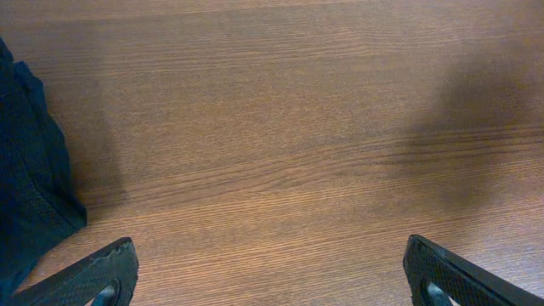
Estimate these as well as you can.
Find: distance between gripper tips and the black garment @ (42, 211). 22.4 cm
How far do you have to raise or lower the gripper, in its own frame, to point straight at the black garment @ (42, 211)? down 6.7 cm
